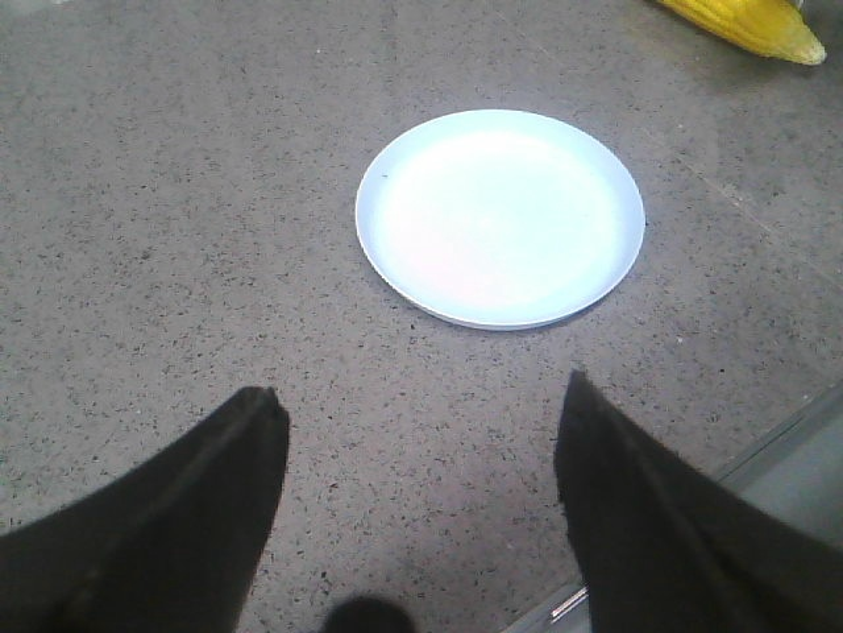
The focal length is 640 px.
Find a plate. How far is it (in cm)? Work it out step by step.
Position in the image: (502, 218)
Edge pixels: (356, 219), (643, 219)
Apparent span = 643 − 356 = 287 px
Real span ≈ 18.1 cm
Depth = focal length × real span ÷ apparent span = 640 × 18.1 ÷ 287 = 40.4 cm
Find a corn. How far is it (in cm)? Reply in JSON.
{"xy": [768, 27], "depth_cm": 49.9}
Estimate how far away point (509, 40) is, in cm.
54.9
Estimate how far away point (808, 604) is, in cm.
6.1
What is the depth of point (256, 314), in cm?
39.2
